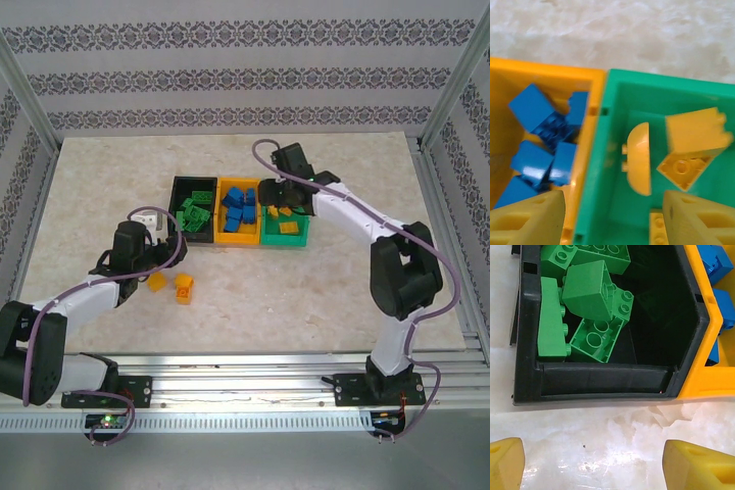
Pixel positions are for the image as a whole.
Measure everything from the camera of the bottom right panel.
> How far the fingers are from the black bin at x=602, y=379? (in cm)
6.6
